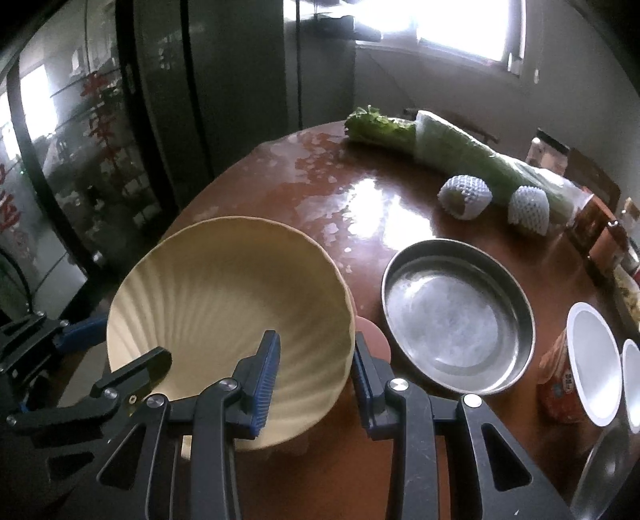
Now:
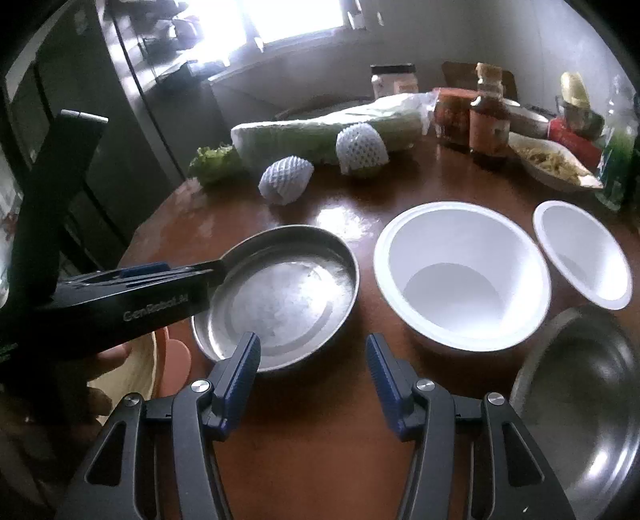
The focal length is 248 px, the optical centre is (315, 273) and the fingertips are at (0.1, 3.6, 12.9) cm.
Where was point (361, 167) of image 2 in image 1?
[529, 227]
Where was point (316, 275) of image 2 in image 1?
[488, 310]
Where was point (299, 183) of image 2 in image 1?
[479, 208]
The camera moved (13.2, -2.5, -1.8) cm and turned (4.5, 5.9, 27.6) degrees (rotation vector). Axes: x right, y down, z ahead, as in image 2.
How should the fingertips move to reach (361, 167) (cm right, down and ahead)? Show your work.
Same point in image 1: (529, 227)
Lens distortion: too large to triangulate
Estimated depth ≈ 26.3 cm
Right of the camera ≈ 5.2 cm
Down from the camera ≈ -12.3 cm
From the fingertips = (right, down, depth) − fingertips = (5.2, -12.3, 26.3) − (0.1, 3.6, 12.9) = (5.1, -15.9, 13.4) cm
Between the fingers? no
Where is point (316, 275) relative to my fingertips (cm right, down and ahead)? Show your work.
Same point in image 1: (488, 310)
Lens distortion: too large to triangulate
Estimated depth ≈ 20.8 cm
Right of the camera = (x − centre x) × depth ÷ focal length = (316 − 315) × 20.8 ÷ 248 = 0.1 cm
Down from the camera = (y − centre y) × depth ÷ focal length = (275 − 273) × 20.8 ÷ 248 = 0.2 cm
From the fingertips = (right, down, depth) − fingertips = (0.1, 0.2, 20.8) − (0.1, 3.6, 12.9) = (0.0, -3.4, 7.9) cm
Between the fingers? no
